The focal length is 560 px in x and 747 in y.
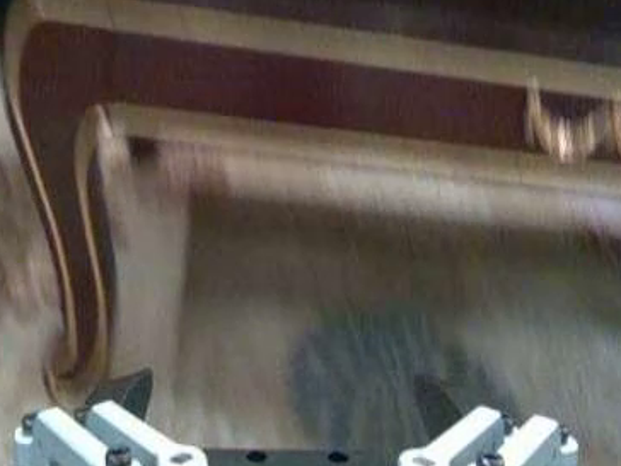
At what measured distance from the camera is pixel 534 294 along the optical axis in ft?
4.02

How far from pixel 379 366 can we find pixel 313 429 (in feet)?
0.60

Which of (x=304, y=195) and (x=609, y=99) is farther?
(x=304, y=195)

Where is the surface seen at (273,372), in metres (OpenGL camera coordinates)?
(-0.061, -0.165, -0.884)

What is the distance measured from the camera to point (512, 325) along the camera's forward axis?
3.653 feet

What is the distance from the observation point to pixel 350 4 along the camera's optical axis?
2.051 feet

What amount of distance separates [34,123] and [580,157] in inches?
26.38

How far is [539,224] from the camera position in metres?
1.51

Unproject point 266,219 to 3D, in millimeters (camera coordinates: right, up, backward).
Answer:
(-105, 26, -1281)

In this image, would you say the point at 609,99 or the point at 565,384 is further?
the point at 565,384

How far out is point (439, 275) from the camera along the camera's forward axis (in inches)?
47.95

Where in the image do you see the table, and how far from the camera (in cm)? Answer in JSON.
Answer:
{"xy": [352, 64], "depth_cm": 65.1}

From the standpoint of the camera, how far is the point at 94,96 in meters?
0.61

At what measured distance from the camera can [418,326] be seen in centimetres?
105.1

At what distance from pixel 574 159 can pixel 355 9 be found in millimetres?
321

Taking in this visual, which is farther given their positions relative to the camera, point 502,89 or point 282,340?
point 282,340

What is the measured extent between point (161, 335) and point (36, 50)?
42.4 cm

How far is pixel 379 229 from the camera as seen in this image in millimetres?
1335
